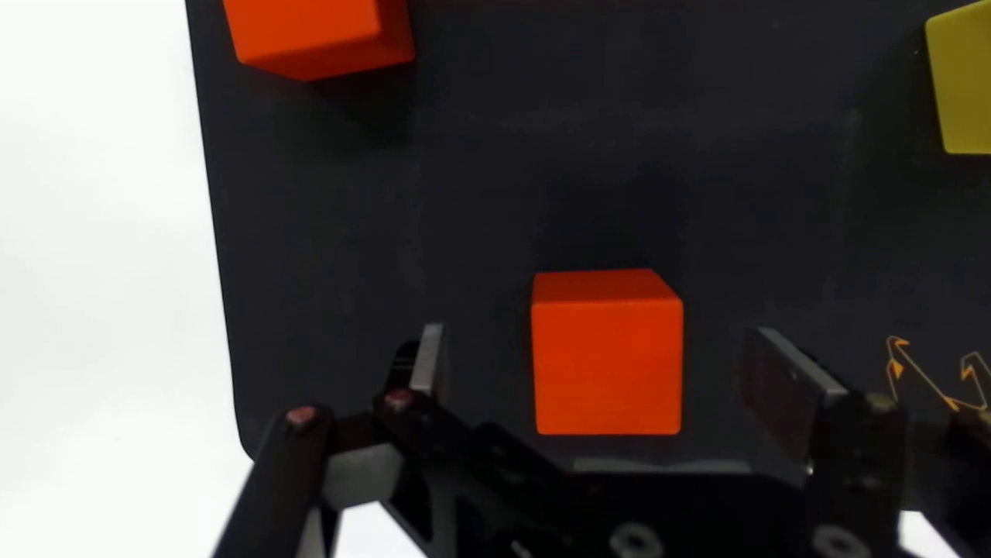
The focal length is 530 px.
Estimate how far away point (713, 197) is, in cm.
21.4
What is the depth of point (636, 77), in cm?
20.7
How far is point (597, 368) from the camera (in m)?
0.181
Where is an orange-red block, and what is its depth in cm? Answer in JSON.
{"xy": [607, 315], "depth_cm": 17.6}
